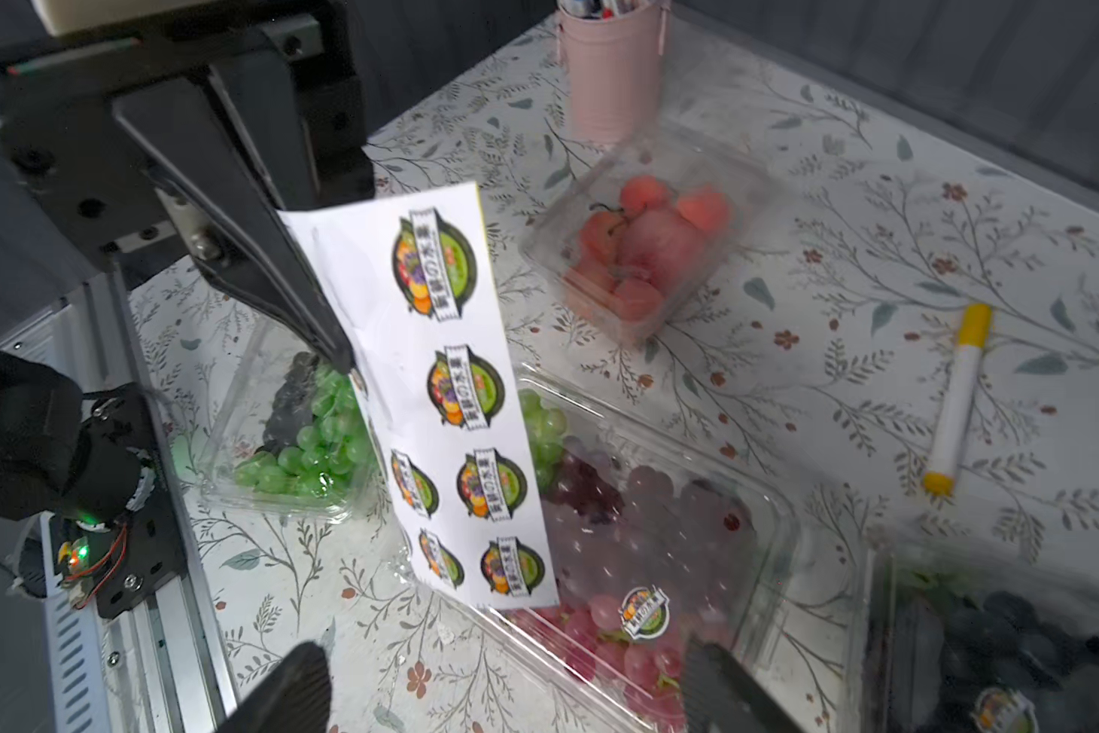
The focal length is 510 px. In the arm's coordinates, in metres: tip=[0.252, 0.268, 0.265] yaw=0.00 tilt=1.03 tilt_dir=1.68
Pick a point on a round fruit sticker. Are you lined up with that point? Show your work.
Round fruit sticker: at (643, 611)
Spot straight below the gripper: (591, 708)
Error right in the image ~ 0.032 m
Error up in the image ~ 0.036 m
Image right, in the arm's axes = (cos(yaw), sin(yaw)) = (cos(0.00), sin(0.00)) = (1.000, 0.000)
Image up, in the arm's axes = (-sin(yaw), cos(yaw)) = (0.000, 1.000)
Move = error right * image right + error up * image up = 0.032 * (1.000, 0.000) + 0.036 * (0.000, 1.000) = (0.032, 0.036) m
New position = tip + move = (0.252, 0.268) + (0.032, 0.036) = (0.284, 0.304) m
Length of the move = sqrt(0.032**2 + 0.036**2) = 0.048 m
Lined up (within 0.02 m)? 0.048 >= 0.02, so no
